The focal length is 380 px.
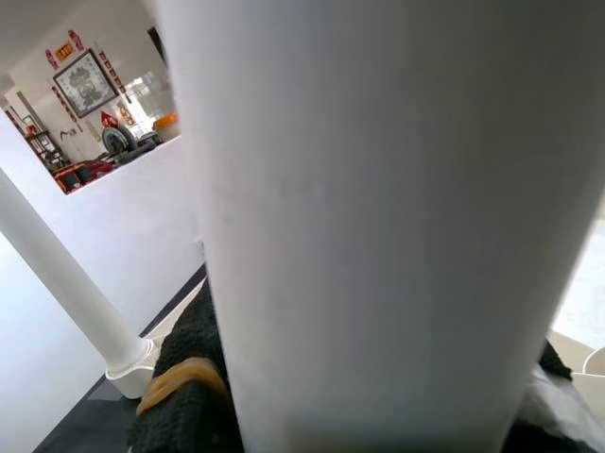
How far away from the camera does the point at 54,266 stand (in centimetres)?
37.7

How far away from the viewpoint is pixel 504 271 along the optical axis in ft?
0.157

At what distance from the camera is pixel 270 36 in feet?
0.136

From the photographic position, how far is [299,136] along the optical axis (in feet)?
0.145

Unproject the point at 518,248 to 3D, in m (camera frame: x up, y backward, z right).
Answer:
(-0.003, -0.047, 0.026)

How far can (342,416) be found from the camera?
58 mm

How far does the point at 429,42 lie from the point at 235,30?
0.069 ft

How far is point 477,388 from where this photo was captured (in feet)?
0.186

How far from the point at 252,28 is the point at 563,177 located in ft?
0.131

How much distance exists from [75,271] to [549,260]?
1.435ft

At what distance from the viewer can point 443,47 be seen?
0.039 meters

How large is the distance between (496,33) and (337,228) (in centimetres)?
2.7

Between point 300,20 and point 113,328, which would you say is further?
point 113,328

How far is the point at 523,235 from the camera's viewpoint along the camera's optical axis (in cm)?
4.6

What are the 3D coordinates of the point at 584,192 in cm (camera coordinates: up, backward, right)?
(0.4, -4.7, 3.4)

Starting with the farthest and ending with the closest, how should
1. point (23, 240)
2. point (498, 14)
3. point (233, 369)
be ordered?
point (23, 240) > point (233, 369) > point (498, 14)

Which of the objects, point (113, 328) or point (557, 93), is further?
point (113, 328)

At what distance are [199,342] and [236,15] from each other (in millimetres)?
53

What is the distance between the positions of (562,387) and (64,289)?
0.429 metres

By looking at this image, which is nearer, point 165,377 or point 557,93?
point 557,93

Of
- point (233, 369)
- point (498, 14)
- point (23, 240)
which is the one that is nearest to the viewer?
point (498, 14)

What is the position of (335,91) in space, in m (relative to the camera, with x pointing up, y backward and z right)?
(0.014, -0.042, 0.003)

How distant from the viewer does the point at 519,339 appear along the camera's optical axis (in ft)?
0.181
